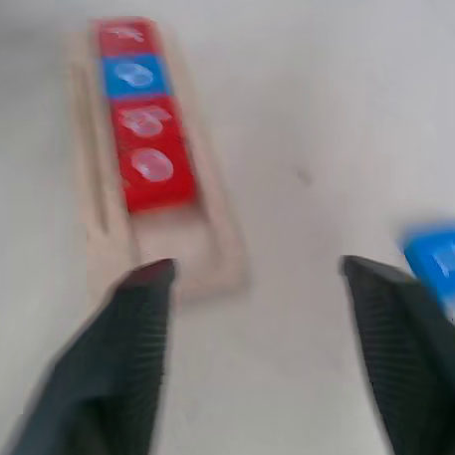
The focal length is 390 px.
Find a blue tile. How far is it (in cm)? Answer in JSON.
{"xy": [138, 75], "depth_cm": 18.1}
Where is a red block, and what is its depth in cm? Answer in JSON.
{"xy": [120, 35], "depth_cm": 19.4}
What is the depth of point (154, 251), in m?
0.158
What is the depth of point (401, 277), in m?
0.084
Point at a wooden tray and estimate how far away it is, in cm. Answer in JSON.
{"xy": [196, 234], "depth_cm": 16.3}
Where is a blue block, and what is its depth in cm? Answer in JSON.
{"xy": [446, 258], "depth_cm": 16.2}
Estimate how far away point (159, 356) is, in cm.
7.9
